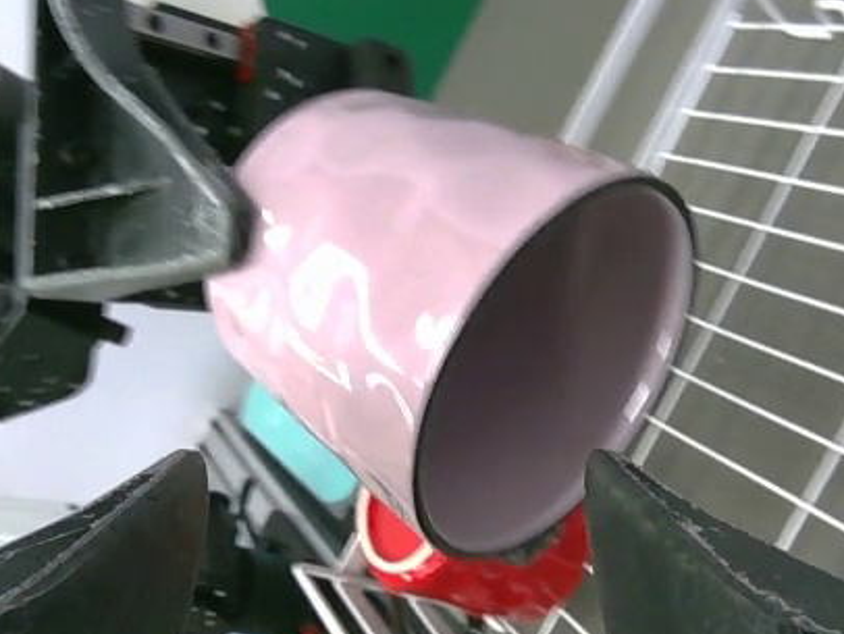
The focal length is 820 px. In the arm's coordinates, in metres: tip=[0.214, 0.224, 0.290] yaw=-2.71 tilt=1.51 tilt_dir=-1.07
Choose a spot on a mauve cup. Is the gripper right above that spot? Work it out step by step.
Mauve cup: pixel (460, 292)
Going straight down, the gripper lands at: (402, 469)
Error right in the image ≈ 0.028 m
Error up in the image ≈ 0.019 m
Image right, in the arm's axes = (cos(yaw), sin(yaw)) = (cos(-2.71), sin(-2.71)) = (-0.908, -0.418)
Image up, in the arm's axes = (-sin(yaw), cos(yaw)) = (0.418, -0.908)
Move = error right * image right + error up * image up = 0.028 * (-0.908, -0.418) + 0.019 * (0.418, -0.908) = (-0.017, -0.029) m
Goal = tip + move = (0.214, 0.224) + (-0.017, -0.029) = (0.197, 0.195) m
Distance to move = sqrt((-0.017)^2 + (-0.029)^2) = 0.034 m
Lined up (within 0.02 m)? 0.034 >= 0.02, so no
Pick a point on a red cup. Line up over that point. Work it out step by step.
Red cup: pixel (404, 562)
Going straight down, the gripper lands at: (402, 469)
Error right in the image ≈ -0.162 m
Error up in the image ≈ 0.064 m (as if seen from straight overhead; perspective puts the point's pixel below the landing spot)
Image right, in the arm's axes = (cos(yaw), sin(yaw)) = (cos(-2.71), sin(-2.71)) = (-0.908, -0.418)
Image up, in the arm's axes = (-sin(yaw), cos(yaw)) = (0.418, -0.908)
Move = error right * image right + error up * image up = -0.162 * (-0.908, -0.418) + 0.064 * (0.418, -0.908) = (0.174, 0.010) m
Goal = tip + move = (0.214, 0.224) + (0.174, 0.010) = (0.388, 0.234) m
Distance to move = sqrt(0.174^2 + 0.010^2) = 0.174 m
Lined up to begin with (within 0.02 m)? 0.174 >= 0.02, so no
